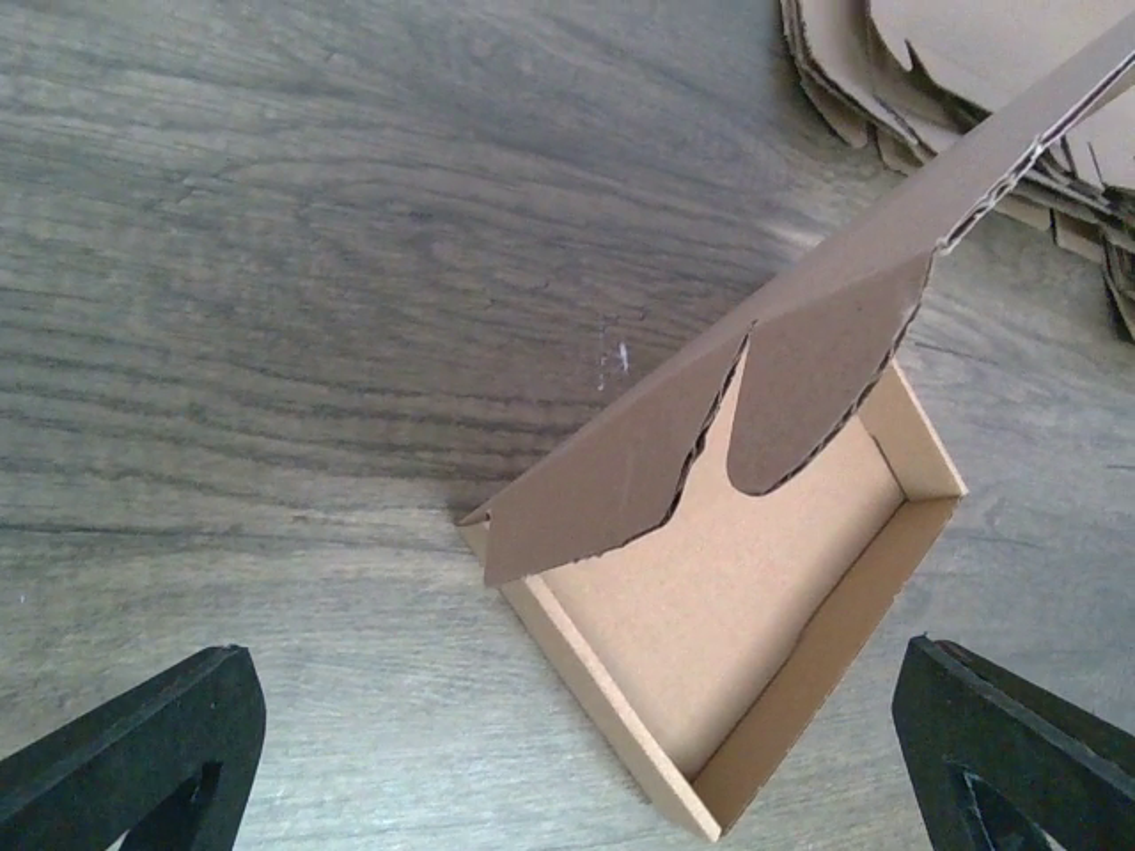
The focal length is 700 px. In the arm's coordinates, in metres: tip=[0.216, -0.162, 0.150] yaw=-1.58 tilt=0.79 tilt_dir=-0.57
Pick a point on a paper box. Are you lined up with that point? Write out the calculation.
Paper box: pixel (703, 557)
Where the gripper would land if lowered straight down: (364, 627)
Offset right in the image ≈ 0.133 m
Offset up in the image ≈ 0.023 m
Image right, in the arm's axes = (cos(yaw), sin(yaw)) = (cos(-1.58), sin(-1.58)) = (-0.009, -1.000)
Image up, in the arm's axes = (-sin(yaw), cos(yaw)) = (1.000, -0.009)
Move = offset right × image right + offset up × image up = 0.133 × (-0.009, -1.000) + 0.023 × (1.000, -0.009) = (0.022, -0.133) m
Target = tip + move = (0.216, -0.162) + (0.022, -0.133) = (0.238, -0.295) m
Distance to move = √(0.022² + (-0.133)²) = 0.135 m
Lined up (within 0.02 m)? 0.135 ≥ 0.02, so no
